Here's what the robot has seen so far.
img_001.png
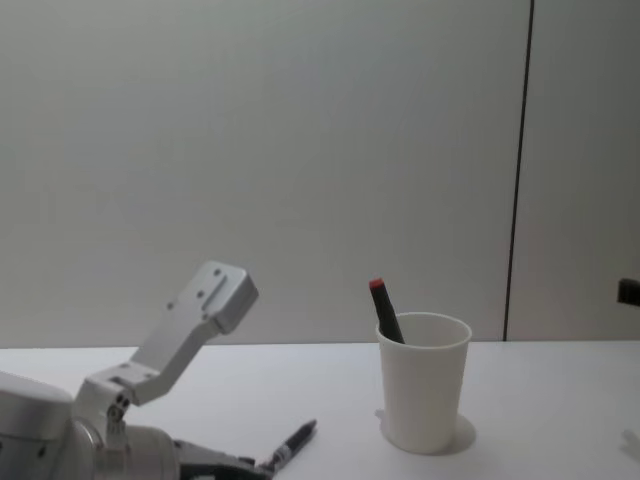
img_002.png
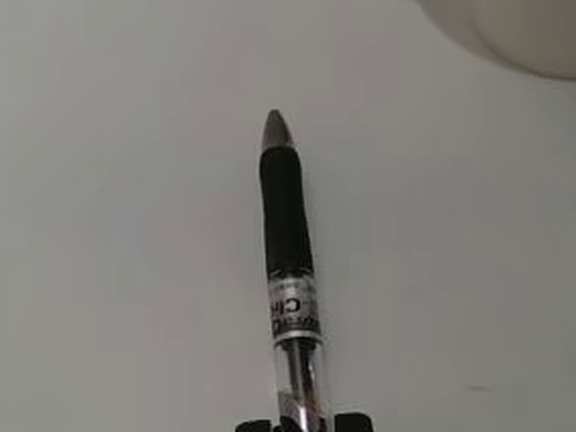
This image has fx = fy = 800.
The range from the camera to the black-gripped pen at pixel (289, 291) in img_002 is 20 centimeters.
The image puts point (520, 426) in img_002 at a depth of 19 centimeters.
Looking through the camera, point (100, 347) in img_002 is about 20 centimeters away.
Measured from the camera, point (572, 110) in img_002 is 24 centimeters away.
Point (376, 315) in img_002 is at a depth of 21 centimeters.
